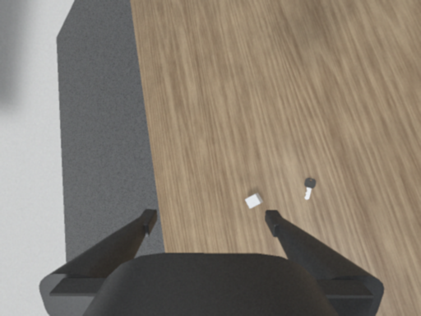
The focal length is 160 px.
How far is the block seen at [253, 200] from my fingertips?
Approximately 285mm.
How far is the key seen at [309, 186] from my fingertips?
Approximately 293mm.
